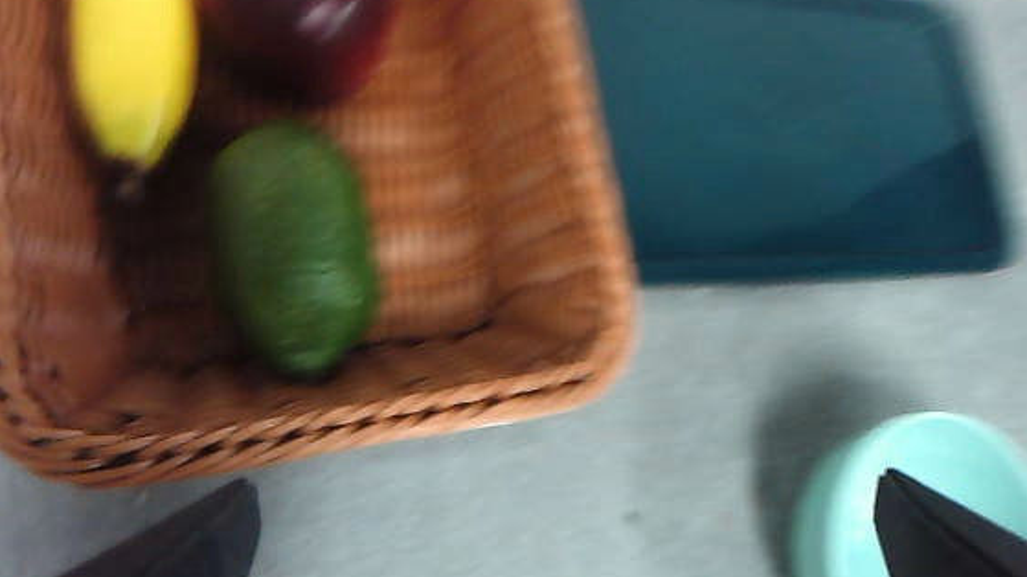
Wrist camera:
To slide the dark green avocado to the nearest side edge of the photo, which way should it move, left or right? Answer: Left.
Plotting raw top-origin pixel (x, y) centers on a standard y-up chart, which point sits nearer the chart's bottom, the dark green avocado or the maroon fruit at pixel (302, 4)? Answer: The maroon fruit.
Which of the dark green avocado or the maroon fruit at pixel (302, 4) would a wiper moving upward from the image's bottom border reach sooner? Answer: The dark green avocado.
